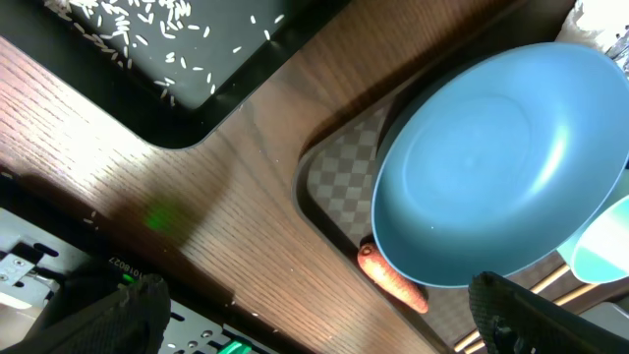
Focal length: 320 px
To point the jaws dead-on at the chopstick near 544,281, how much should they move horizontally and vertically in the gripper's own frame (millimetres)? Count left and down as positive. [-276, 209]
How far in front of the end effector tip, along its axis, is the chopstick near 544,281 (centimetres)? 21.8
